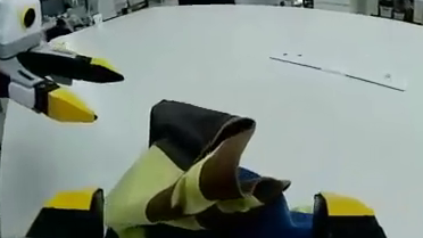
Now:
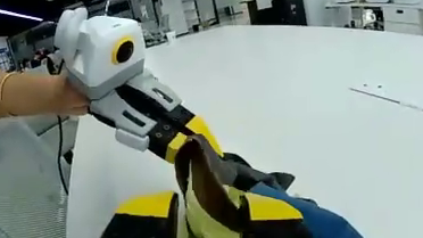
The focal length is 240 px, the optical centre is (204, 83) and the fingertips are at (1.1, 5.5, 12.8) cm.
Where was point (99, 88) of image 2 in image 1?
[6, 47]
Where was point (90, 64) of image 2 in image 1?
[3, 30]
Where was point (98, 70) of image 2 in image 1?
[10, 36]
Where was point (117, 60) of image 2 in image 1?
[25, 26]
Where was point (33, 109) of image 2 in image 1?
out of view
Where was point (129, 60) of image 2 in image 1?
[32, 27]
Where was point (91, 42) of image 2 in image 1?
[4, 10]
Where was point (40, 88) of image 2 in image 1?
out of view
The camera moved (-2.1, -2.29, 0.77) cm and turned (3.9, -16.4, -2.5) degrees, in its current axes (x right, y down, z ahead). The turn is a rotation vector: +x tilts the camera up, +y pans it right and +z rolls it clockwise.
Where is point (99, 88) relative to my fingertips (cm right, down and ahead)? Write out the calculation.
Same point in image 1: (6, 47)
Lens distortion: too large to triangulate
Estimated depth ≈ 20.2 cm
Right of the camera ≈ -9.4 cm
Down from the camera ≈ 0.5 cm
Offset = (right, down, depth) - fingertips = (-9.4, 0.5, 20.2) - (1.1, 5.5, 12.8) = (-10.5, -5.0, 7.4) cm
Is that point where the fingertips would close? no
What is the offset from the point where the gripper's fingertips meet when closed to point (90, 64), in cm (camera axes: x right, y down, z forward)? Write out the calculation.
Same point in image 1: (3, 30)
Lens distortion: too large to triangulate
Estimated depth ≈ 18.7 cm
Right of the camera ≈ -9.7 cm
Down from the camera ≈ -1.6 cm
Offset = (right, down, depth) - fingertips = (-9.7, -1.6, 18.7) - (1.1, 5.5, 12.8) = (-10.8, -7.1, 5.9) cm
Is that point where the fingertips would close? no
